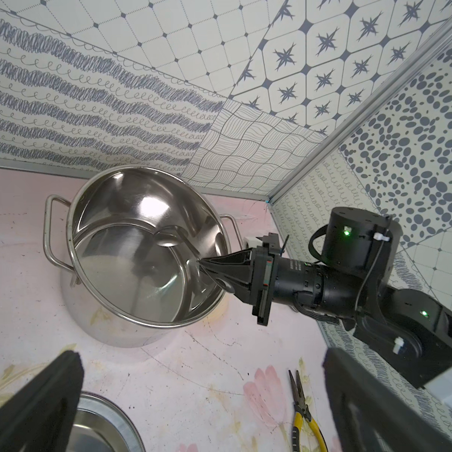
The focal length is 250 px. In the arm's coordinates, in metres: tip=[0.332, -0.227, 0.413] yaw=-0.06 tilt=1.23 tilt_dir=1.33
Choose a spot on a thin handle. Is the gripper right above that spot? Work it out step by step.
Thin handle: pixel (52, 198)
Going straight down, the gripper lands at: (76, 431)
Gap right in the image: about -0.117 m
Gap up in the image: about 0.218 m
Image right, in the arm's axes = (cos(yaw), sin(yaw)) = (cos(-0.06), sin(-0.06)) = (0.998, -0.060)
Image up, in the arm's axes = (-sin(yaw), cos(yaw)) = (0.060, 0.998)
Move = gap right * image right + gap up * image up = -0.117 * (0.998, -0.060) + 0.218 * (0.060, 0.998) = (-0.104, 0.225) m
Goal = tip + move = (0.332, -0.227) + (-0.104, 0.225) = (0.228, -0.002) m
Length of the move = sqrt((-0.104)^2 + 0.225^2) = 0.248 m
Lined up (within 0.02 m)? 0.248 >= 0.02, so no
